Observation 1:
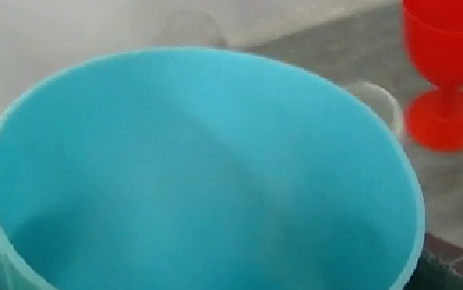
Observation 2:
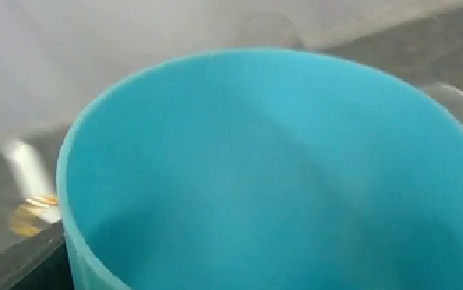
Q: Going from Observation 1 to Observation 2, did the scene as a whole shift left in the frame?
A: no
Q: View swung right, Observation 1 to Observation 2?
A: no
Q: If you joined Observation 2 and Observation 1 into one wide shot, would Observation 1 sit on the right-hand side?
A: yes
